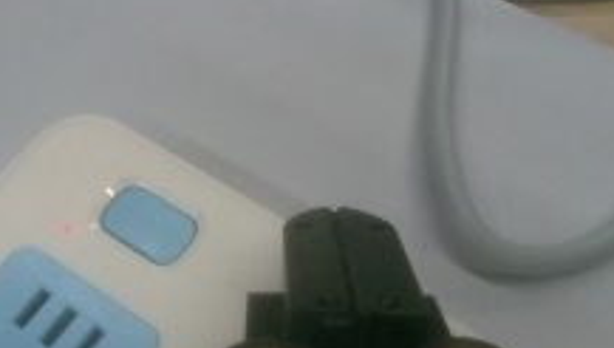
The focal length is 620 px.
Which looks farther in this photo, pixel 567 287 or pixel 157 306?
pixel 567 287

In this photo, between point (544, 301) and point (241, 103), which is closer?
point (544, 301)

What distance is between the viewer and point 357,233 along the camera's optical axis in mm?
96

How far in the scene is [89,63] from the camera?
6.81 inches

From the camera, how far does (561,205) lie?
159 mm

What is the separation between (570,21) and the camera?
224 millimetres

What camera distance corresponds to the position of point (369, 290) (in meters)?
0.08

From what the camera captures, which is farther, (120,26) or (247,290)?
(120,26)

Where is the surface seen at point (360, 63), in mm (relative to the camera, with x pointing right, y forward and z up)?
(15, 179, 31)

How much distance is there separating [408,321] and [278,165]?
0.290ft

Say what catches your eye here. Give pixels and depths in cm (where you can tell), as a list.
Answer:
- blue switch button (148, 222): 11.7 cm
- grey cable (442, 94)

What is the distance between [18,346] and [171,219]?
0.04 metres

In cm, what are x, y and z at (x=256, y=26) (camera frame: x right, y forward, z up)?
(-1.5, 18.3, 4.3)

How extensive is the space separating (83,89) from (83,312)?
8.1cm

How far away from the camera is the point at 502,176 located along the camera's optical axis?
0.532ft

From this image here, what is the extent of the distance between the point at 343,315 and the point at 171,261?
4.7 centimetres

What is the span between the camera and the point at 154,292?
11.0 cm

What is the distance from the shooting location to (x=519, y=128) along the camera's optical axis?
0.17 meters
